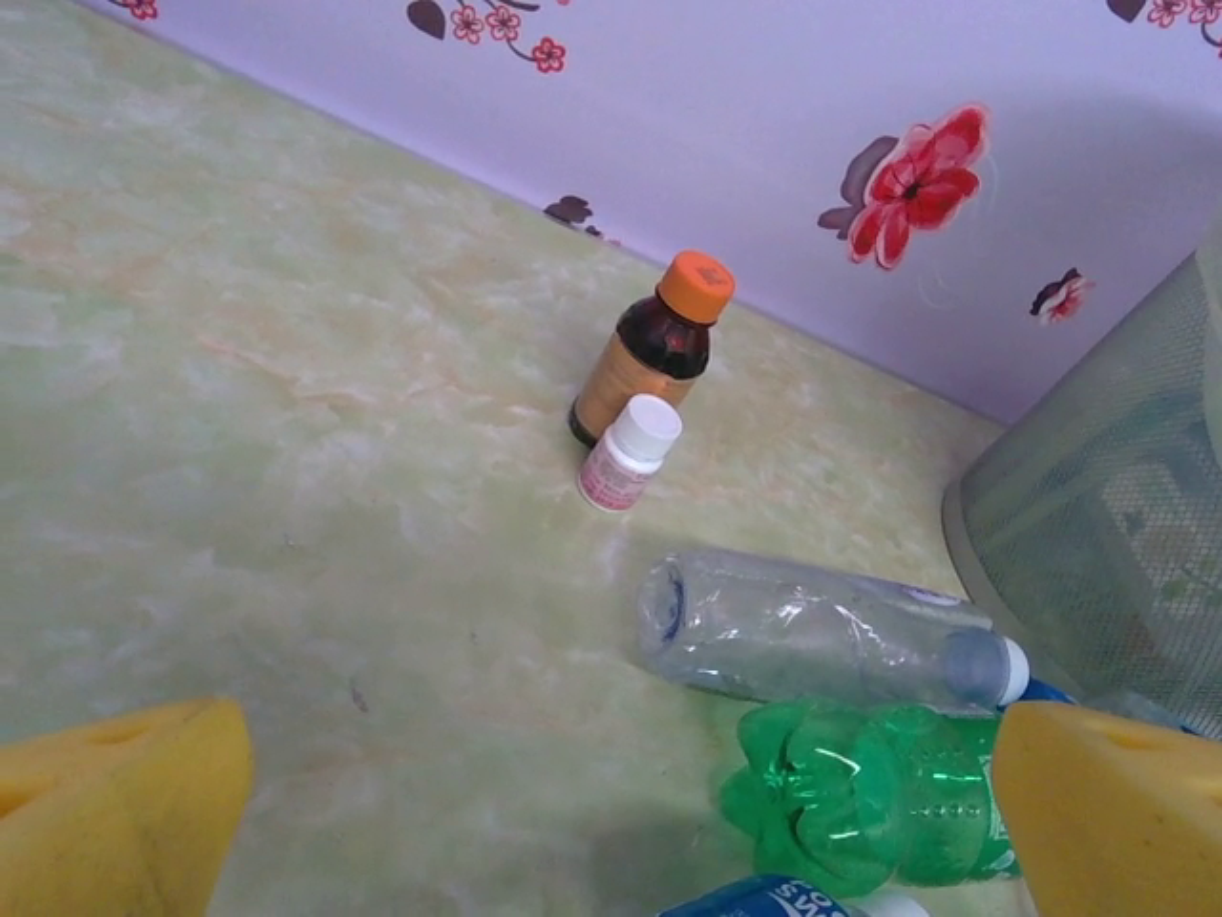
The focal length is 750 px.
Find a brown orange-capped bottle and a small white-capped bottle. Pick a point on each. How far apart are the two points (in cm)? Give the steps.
Brown orange-capped bottle: at (655, 354), depth ≈ 31.6 cm
Small white-capped bottle: at (631, 453), depth ≈ 31.4 cm
Gap across the image ≈ 4.3 cm
Depth gap = 31.6 - 31.4 = 0.2 cm
Straight-line distance = sqrt(gap across the image^2 + depth gap^2) = sqrt(4.3^2 + 0.2^2) = 4.3 cm
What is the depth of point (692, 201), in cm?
51.7
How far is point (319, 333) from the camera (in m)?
0.330
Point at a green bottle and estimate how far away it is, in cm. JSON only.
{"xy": [854, 801], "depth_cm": 23.0}
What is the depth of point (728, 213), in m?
0.522
